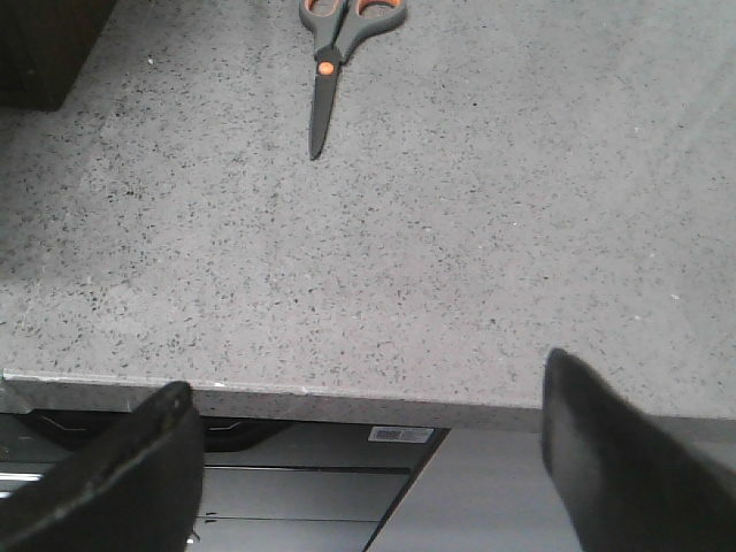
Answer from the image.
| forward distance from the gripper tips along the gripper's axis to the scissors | 352 mm |
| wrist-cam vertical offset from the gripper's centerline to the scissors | Up by 85 mm |
